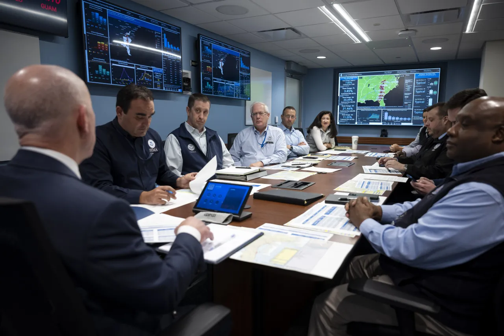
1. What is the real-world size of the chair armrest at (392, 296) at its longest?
0.9 ft
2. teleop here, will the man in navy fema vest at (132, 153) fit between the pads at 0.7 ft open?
Nope
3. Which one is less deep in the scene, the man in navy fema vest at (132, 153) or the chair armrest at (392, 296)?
The chair armrest
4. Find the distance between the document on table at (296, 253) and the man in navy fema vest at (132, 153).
4.0 ft
